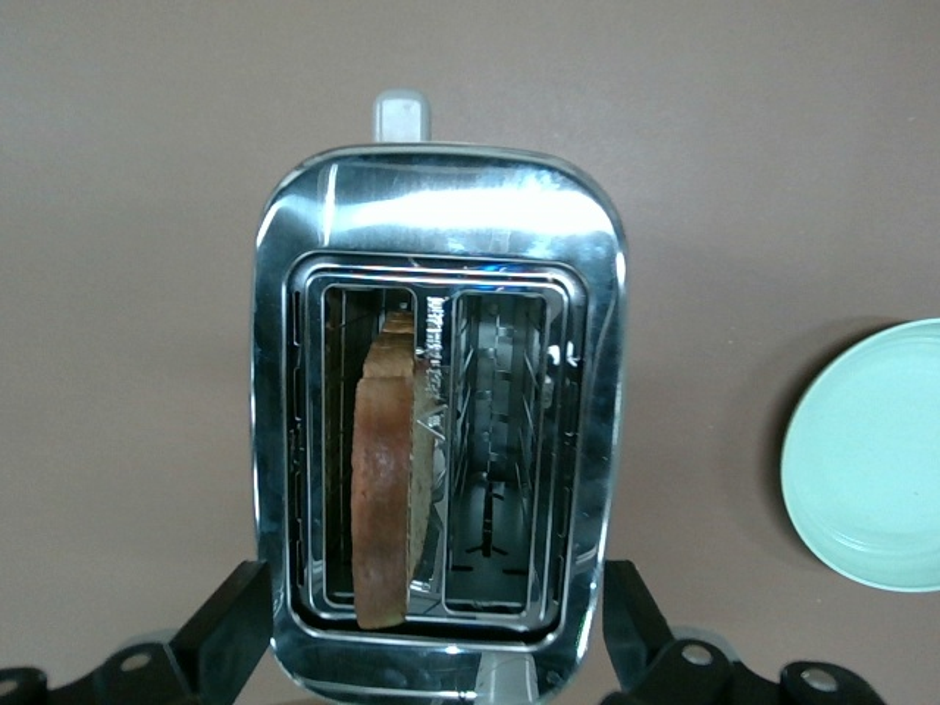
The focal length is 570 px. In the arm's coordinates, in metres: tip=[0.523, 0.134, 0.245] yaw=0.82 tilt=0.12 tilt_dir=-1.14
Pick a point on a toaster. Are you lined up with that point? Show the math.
Toaster: at (491, 246)
Where the gripper would land: (460, 462)
Offset right in the image ≈ 0.015 m
Offset up in the image ≈ 0.092 m
Image right, in the arm's axes = (cos(yaw), sin(yaw)) = (cos(0.82), sin(0.82)) = (0.682, 0.731)
Image up, in the arm's axes = (-sin(yaw), cos(yaw)) = (-0.731, 0.682)
Move = offset right × image right + offset up × image up = 0.015 × (0.682, 0.731) + 0.092 × (-0.731, 0.682) = (-0.057, 0.074) m
Goal = tip + move = (0.523, 0.134) + (-0.057, 0.074) = (0.466, 0.208) m
Length of the move = √((-0.057)² + 0.074²) = 0.093 m
Lined up (within 0.02 m)? 0.093 ≥ 0.02, so no
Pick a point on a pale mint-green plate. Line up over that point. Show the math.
Pale mint-green plate: at (862, 434)
Where the gripper would land: (460, 462)
Offset right in the image ≈ 0.275 m
Offset up in the image ≈ -0.046 m, after correcting for the viewing angle (in raw pixels, the point is above the landing spot)
Image right, in the arm's axes = (cos(yaw), sin(yaw)) = (cos(0.82), sin(0.82)) = (0.682, 0.731)
Image up, in the arm's axes = (-sin(yaw), cos(yaw)) = (-0.731, 0.682)
Move = offset right × image right + offset up × image up = 0.275 × (0.682, 0.731) + (-0.046) × (-0.731, 0.682) = (0.221, 0.170) m
Goal = tip + move = (0.523, 0.134) + (0.221, 0.170) = (0.744, 0.304) m
Length of the move = √(0.221² + 0.170²) = 0.279 m
Lined up to begin with (within 0.02 m)? 0.279 ≥ 0.02, so no
